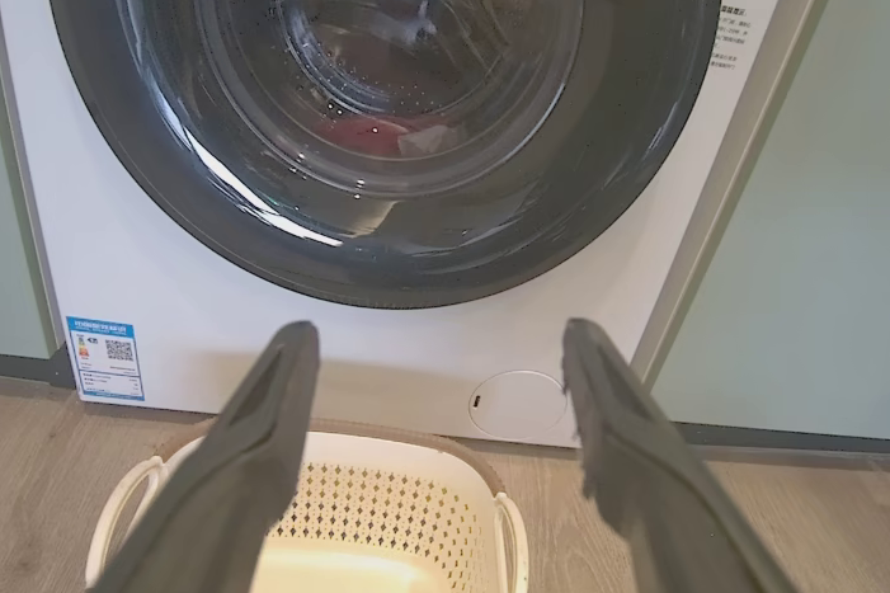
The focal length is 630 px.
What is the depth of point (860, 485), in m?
0.851
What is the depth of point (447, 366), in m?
0.698
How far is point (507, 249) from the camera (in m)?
0.567
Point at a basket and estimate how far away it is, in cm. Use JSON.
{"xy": [396, 551], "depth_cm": 62.7}
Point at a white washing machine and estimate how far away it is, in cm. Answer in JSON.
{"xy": [386, 37], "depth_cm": 52.6}
